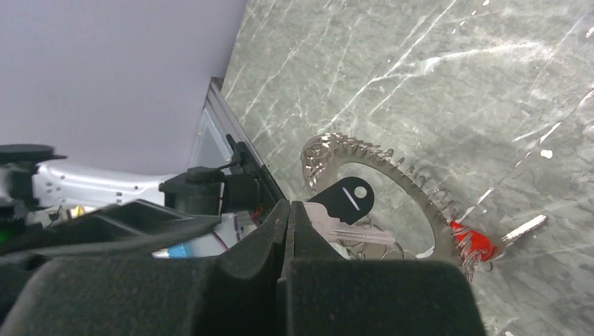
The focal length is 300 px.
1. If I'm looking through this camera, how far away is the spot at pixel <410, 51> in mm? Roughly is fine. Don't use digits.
two hundred ninety-five millimetres
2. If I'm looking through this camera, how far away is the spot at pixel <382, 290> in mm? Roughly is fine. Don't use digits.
thirty-one millimetres
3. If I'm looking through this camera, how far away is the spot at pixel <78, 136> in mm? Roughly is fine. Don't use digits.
six hundred five millimetres
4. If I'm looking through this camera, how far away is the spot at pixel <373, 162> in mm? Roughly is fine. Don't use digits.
two hundred four millimetres
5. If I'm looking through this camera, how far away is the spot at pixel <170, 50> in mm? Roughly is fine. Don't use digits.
five hundred eighty-one millimetres
